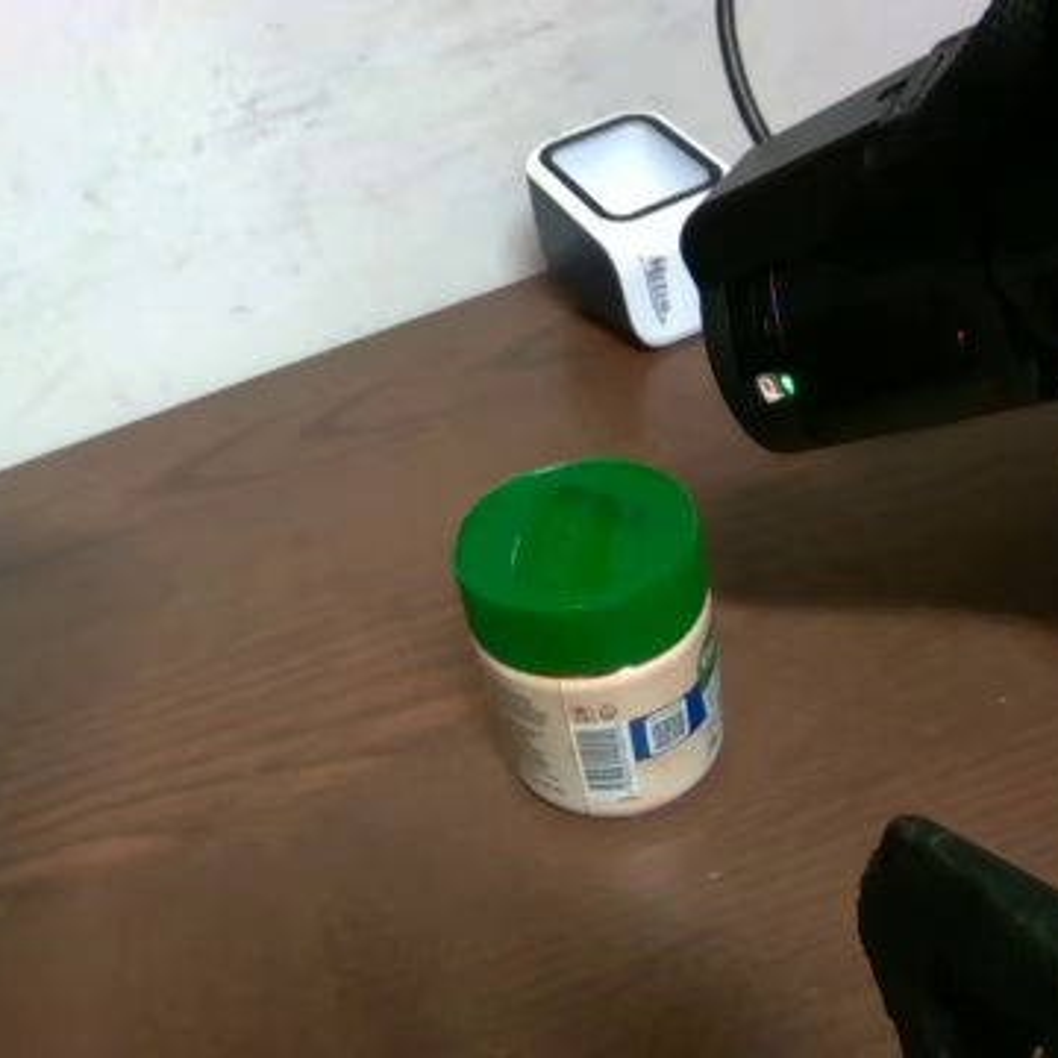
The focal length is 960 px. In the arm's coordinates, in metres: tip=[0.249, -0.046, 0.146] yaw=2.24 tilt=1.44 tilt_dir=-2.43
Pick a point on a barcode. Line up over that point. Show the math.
Barcode: pixel (601, 739)
Going straight down, the gripper lands: below the picture
Gap right in the picture: about 0.024 m
Gap up in the picture: about 0.122 m
Picture right, in the arm's axes = (cos(yaw), sin(yaw)) = (cos(2.24), sin(2.24)) = (-0.620, 0.784)
Picture up, in the arm's axes = (-sin(yaw), cos(yaw)) = (-0.784, -0.620)
Move = gap right * picture right + gap up * picture up = 0.024 * (-0.620, 0.784) + 0.122 * (-0.784, -0.620) = (-0.111, -0.057) m
New position = tip + move = (0.249, -0.046) + (-0.111, -0.057) = (0.138, -0.103) m
Distance to move = sqrt((-0.111)^2 + (-0.057)^2) = 0.125 m
Lined up already (within 0.02 m)? 0.125 >= 0.02, so no
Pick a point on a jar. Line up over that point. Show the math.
Jar: pixel (580, 556)
Going straight down, the gripper lands: below the picture
Gap right in the picture: about 0.028 m
Gap up in the picture: about 0.142 m
Picture right, in the arm's axes = (cos(yaw), sin(yaw)) = (cos(2.24), sin(2.24)) = (-0.620, 0.784)
Picture up, in the arm's axes = (-sin(yaw), cos(yaw)) = (-0.784, -0.620)
Move = gap right * picture right + gap up * picture up = 0.028 * (-0.620, 0.784) + 0.142 * (-0.784, -0.620) = (-0.129, -0.066) m
New position = tip + move = (0.249, -0.046) + (-0.129, -0.066) = (0.120, -0.112) m
Distance to move = sqrt((-0.129)^2 + (-0.066)^2) = 0.145 m
Lined up already (within 0.02 m)? 0.145 >= 0.02, so no
